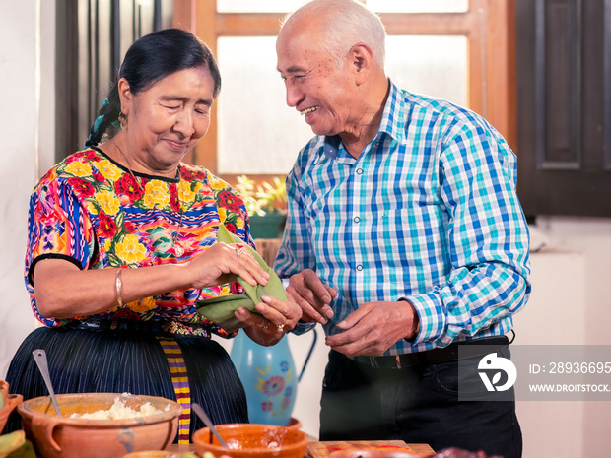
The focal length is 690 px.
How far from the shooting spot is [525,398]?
10.1 ft

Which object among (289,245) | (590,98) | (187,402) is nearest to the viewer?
(187,402)

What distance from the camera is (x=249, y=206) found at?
3.24 meters

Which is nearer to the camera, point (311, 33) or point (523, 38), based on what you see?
point (311, 33)

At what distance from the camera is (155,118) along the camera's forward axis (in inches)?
63.3

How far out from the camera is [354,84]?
5.63 ft

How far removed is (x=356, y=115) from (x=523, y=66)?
65.5 inches

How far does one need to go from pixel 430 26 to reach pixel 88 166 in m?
2.40

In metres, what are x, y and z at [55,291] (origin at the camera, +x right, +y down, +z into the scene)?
(-0.49, 0.12, 1.36)

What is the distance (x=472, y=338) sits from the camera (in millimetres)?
1632

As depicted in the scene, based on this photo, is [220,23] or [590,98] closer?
[590,98]

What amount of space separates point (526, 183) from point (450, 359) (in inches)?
66.1

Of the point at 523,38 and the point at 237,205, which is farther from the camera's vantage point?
the point at 523,38

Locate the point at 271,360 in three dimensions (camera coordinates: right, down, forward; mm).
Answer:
(-144, 561, 2935)

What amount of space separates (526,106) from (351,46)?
64.4 inches

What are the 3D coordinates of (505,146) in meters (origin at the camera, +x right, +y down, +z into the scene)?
(0.47, -0.19, 1.63)

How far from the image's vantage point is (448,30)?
138 inches

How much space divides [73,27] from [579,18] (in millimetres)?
1989

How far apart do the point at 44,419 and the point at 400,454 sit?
0.50 metres

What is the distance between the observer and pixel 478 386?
1.62m

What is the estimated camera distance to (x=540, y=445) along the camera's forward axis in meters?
3.05

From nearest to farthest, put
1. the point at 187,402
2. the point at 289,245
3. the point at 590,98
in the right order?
the point at 187,402 → the point at 289,245 → the point at 590,98

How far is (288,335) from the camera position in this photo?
3.18 m
